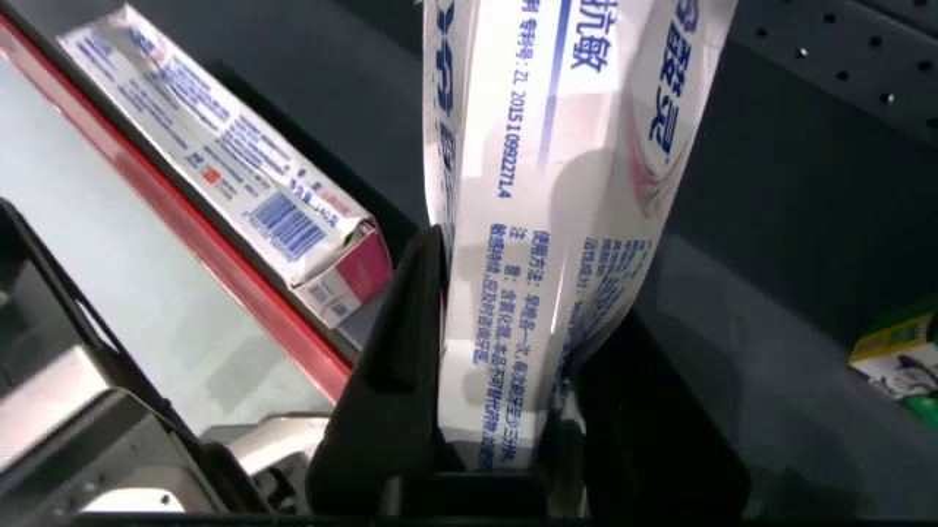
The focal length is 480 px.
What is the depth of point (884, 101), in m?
0.253
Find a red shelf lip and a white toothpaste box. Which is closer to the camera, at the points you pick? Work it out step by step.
Red shelf lip: pixel (314, 353), depth ≈ 24.8 cm
White toothpaste box: pixel (311, 232), depth ≈ 19.3 cm
Depths: 19.3 < 24.8
Closer to the camera: white toothpaste box
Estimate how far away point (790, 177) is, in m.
0.251
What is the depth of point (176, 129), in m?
0.220
